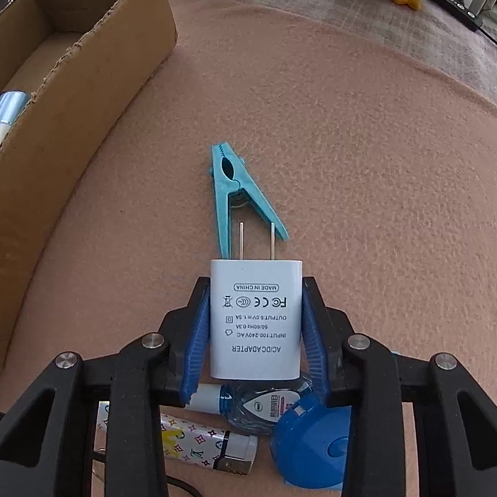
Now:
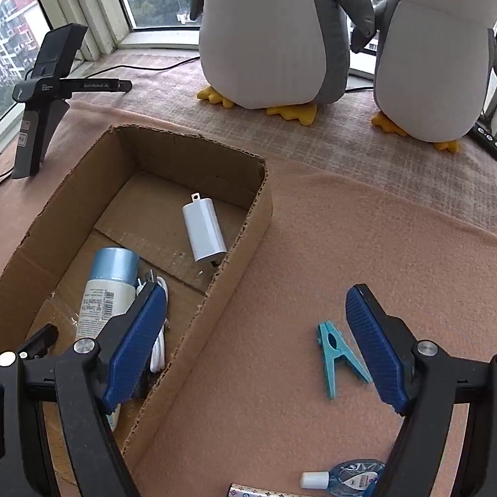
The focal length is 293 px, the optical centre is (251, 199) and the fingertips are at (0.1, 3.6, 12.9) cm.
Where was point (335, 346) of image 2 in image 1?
[232, 175]
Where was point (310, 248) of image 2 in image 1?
[217, 70]
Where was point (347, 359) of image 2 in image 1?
[248, 196]
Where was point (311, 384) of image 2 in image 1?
[198, 237]
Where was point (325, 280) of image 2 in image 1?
[231, 103]
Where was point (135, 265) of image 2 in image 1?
[23, 107]
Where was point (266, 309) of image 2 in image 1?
[151, 138]
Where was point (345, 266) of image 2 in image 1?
[260, 88]
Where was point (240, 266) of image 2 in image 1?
[122, 86]
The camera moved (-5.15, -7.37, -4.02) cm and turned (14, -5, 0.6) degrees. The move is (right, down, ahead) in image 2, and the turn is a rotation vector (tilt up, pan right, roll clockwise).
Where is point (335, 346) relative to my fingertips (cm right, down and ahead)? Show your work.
Same point in image 1: (232, 175)
Lens distortion: too large to triangulate
Depth ≈ 16.8 cm
Right of the camera ≈ 5.5 cm
Down from the camera ≈ 9.6 cm
Offset = (right, down, depth) − fingertips = (5.5, 9.6, 16.8) − (0.1, 3.6, 12.9) = (5.4, 6.0, 3.9) cm
Between the fingers? no
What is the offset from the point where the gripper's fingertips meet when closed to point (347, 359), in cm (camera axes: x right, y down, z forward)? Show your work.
Same point in image 1: (248, 196)
Lens distortion: too large to triangulate
Depth ≈ 16.1 cm
Right of the camera ≈ 6.2 cm
Down from the camera ≈ 10.3 cm
Offset = (right, down, depth) − fingertips = (6.2, 10.3, 16.1) − (0.1, 3.6, 12.9) = (6.1, 6.7, 3.2) cm
Between the fingers? no
